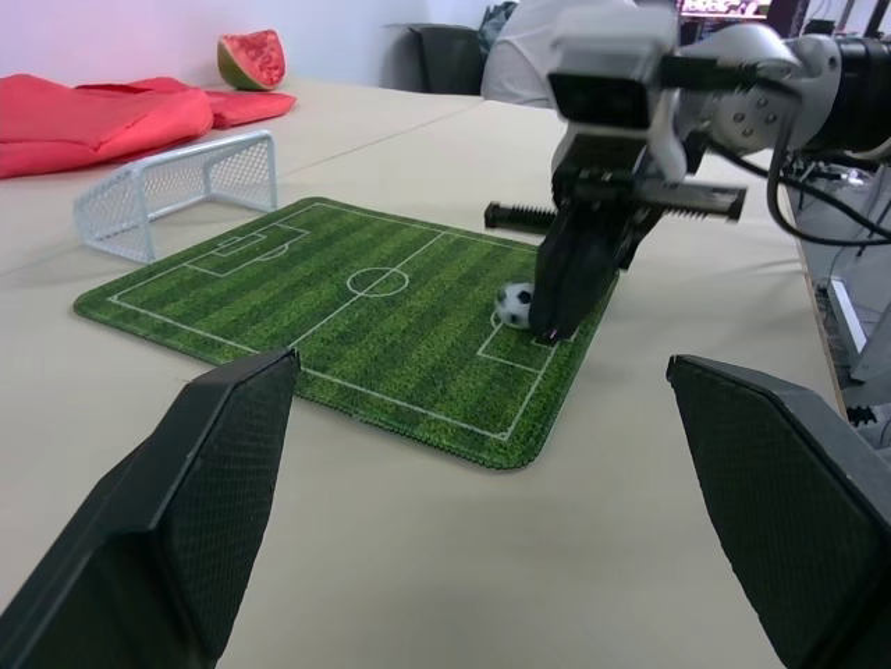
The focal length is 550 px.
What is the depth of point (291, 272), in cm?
30.5
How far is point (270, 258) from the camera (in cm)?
31.9
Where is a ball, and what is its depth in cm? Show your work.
Location: (514, 305)
Edge pixels: (510, 326), (516, 283)
Apparent size = √((516 - 510)² + (326 - 283)²) = 43 px
Physical size ≈ 2.2 cm
Depth = focal length · physical size / apparent size = 550 · 2.2 / 43 = 28.1 cm
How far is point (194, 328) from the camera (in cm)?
25.1
